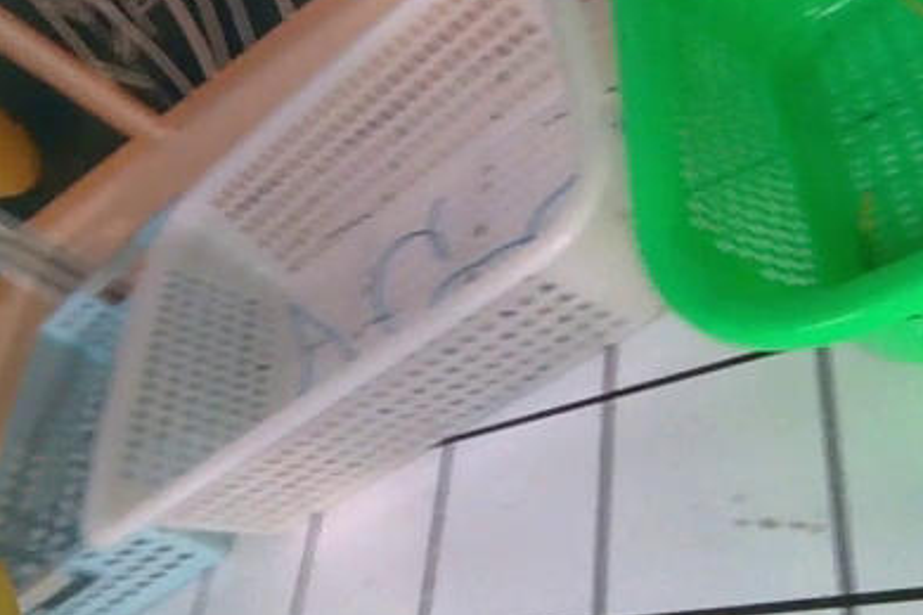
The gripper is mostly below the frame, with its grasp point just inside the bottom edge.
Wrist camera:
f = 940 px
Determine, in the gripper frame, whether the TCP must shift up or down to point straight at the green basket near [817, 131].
Down.

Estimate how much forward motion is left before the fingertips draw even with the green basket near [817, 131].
0.317m.

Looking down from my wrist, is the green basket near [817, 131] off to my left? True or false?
False.

